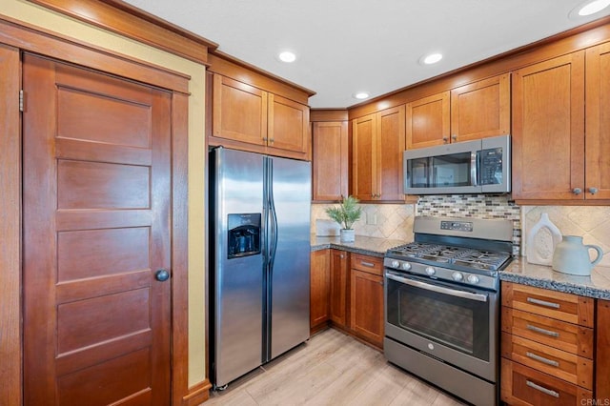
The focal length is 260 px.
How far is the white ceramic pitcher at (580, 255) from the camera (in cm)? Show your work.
Edge pixels: (552, 255), (602, 255)
Real span ~ 31.3 cm
Span in the image = 602 - 552 = 50 px
Depth = focal length * real span / span in the image = 260 * 31.3 / 50 = 162.8 cm
